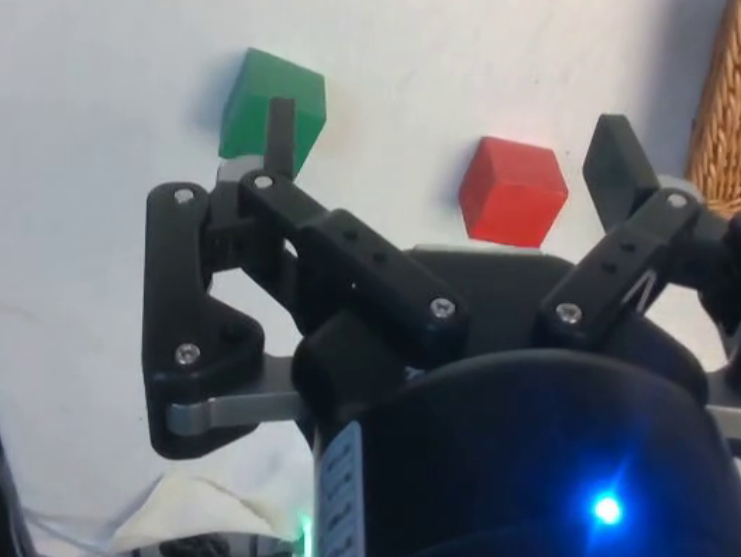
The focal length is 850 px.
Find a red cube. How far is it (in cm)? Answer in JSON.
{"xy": [513, 192], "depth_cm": 53.3}
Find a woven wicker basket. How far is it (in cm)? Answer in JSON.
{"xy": [738, 145], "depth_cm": 55.6}
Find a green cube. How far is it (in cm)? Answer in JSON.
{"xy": [266, 78], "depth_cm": 49.7}
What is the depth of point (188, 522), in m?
0.837
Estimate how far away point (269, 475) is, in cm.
81.0
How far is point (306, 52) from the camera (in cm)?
52.0
